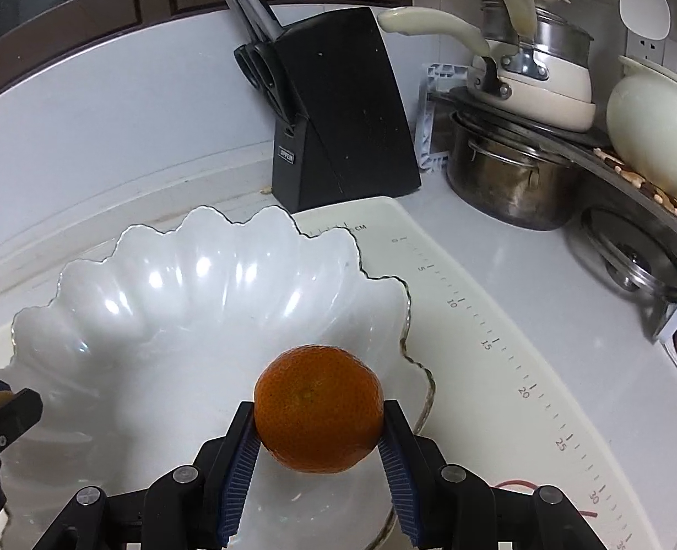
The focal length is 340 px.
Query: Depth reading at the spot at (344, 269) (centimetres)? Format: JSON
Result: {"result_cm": 22.3}
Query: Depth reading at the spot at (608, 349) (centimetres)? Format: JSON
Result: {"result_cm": 24.2}
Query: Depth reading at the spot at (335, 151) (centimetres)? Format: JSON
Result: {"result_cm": 34.0}
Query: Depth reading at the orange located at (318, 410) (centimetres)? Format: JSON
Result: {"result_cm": 9.5}
